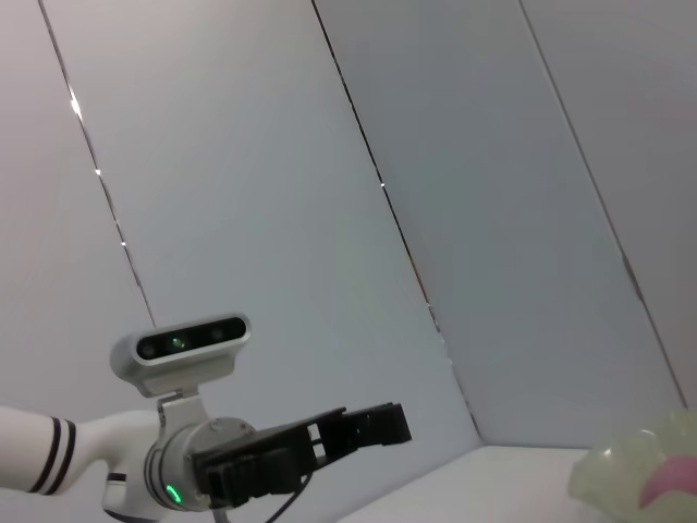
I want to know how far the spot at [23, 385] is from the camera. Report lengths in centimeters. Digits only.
79.3

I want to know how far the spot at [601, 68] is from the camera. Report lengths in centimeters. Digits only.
63.5

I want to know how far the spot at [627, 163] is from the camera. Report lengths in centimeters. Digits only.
64.1

